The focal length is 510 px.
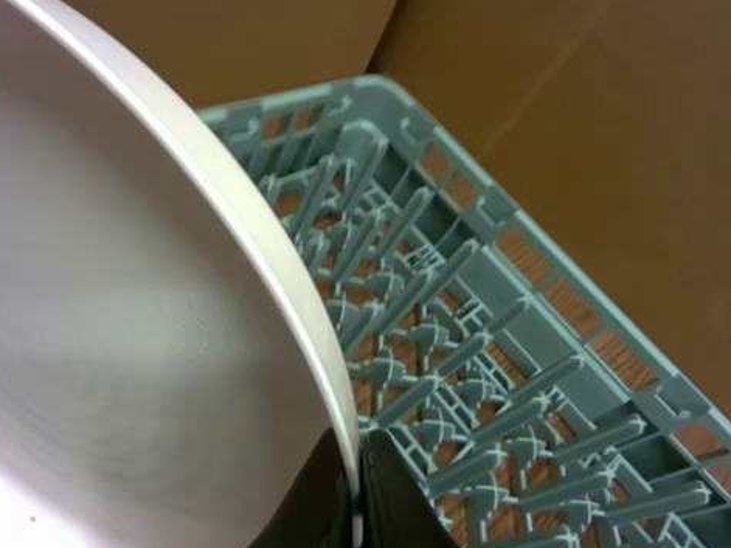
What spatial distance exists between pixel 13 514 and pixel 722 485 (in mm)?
419

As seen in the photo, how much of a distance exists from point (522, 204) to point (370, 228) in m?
0.278

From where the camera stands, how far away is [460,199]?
1.370 feet

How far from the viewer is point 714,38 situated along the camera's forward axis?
0.398 meters

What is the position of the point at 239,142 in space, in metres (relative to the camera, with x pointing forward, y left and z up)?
(0.345, 0.087, 0.091)

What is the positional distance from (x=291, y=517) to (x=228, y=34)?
0.455 meters

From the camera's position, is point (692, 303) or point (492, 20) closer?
point (692, 303)

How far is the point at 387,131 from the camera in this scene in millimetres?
434

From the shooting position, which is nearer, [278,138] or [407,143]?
[278,138]

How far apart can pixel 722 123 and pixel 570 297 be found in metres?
0.195

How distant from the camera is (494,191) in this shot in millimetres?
391

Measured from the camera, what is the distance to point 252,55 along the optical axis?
0.469 m

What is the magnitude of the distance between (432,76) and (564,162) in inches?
7.25

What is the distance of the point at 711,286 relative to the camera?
462mm

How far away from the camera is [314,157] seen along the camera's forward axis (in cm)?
43.4

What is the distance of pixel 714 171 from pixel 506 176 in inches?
7.76

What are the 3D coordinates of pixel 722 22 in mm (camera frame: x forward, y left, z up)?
(392, -277, 195)

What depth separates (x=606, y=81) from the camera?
46.4 cm

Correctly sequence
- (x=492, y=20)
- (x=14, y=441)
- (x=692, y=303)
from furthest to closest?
(x=492, y=20)
(x=692, y=303)
(x=14, y=441)

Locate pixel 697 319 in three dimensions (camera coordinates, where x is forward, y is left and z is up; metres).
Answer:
(0.480, -0.314, -0.042)

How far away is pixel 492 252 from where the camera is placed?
408 mm

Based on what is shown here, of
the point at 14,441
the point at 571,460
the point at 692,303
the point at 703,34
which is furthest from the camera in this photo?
the point at 692,303

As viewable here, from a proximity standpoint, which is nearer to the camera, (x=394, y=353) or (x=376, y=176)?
(x=394, y=353)
